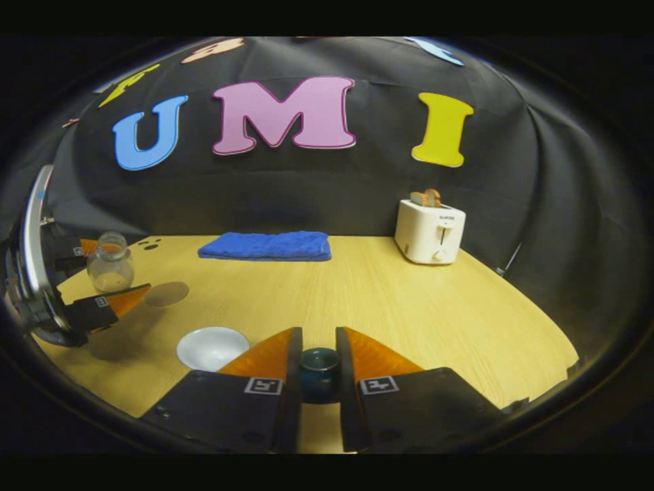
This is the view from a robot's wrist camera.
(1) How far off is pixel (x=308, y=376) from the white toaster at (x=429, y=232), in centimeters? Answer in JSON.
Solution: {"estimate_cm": 45.2}
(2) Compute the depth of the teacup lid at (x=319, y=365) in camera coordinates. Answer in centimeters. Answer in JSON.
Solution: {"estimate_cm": 9.7}
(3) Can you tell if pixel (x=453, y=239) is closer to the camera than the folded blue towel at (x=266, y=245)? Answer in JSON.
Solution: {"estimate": true}
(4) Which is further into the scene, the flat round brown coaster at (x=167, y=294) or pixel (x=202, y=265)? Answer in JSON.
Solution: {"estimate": "pixel (x=202, y=265)"}
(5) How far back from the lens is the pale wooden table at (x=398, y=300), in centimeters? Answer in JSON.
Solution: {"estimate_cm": 36.5}
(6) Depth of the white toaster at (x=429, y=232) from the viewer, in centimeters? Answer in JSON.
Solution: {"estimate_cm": 45.7}
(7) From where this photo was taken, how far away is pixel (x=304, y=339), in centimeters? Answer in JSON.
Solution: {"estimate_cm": 27.3}
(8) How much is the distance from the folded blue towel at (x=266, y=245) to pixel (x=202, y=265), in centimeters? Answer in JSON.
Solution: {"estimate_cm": 18.6}
